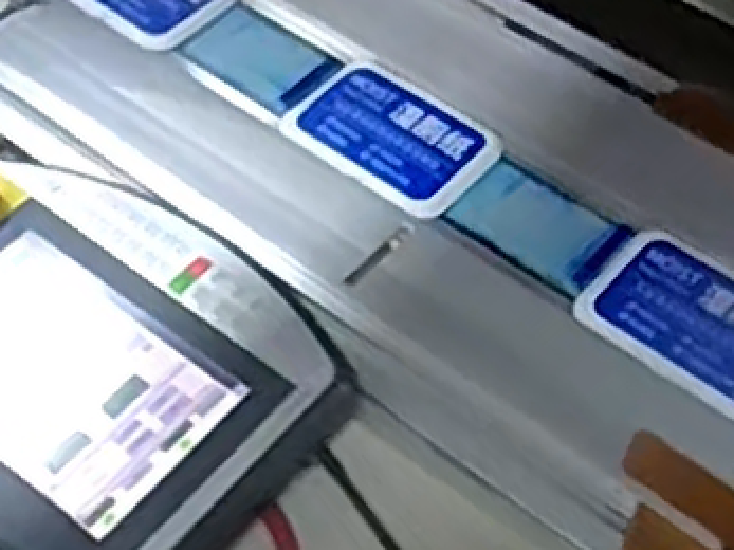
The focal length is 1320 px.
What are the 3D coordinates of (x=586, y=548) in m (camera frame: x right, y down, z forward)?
(0.097, 0.121, 0.576)

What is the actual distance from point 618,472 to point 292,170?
24.2 centimetres

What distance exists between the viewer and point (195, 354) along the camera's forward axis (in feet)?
2.004

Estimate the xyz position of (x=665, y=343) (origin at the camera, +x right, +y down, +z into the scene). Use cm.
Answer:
(14.2, 3.3, 61.9)

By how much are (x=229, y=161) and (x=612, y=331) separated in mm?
228

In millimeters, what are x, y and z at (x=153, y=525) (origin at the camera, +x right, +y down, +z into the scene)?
(-88, 104, 559)

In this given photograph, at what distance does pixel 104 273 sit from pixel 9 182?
72 mm

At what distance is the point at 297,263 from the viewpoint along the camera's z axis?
2.191 feet

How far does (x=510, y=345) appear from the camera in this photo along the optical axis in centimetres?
62.5

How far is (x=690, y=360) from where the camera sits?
60.7 centimetres

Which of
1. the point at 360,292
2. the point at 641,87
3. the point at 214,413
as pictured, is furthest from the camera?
the point at 641,87

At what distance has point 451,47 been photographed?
742 millimetres

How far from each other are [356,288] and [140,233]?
0.107m

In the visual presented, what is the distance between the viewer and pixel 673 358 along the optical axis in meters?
0.611

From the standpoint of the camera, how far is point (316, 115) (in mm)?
719

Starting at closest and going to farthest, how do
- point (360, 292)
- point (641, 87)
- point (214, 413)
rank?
point (214, 413)
point (360, 292)
point (641, 87)

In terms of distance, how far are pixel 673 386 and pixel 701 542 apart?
0.074 metres

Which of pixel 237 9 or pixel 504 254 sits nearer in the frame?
pixel 504 254

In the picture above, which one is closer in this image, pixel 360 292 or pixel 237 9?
pixel 360 292

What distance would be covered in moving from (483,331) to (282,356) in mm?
102

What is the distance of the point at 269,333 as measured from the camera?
599 mm

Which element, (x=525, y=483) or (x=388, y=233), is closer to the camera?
(x=525, y=483)

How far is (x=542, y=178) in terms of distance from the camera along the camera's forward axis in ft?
2.239
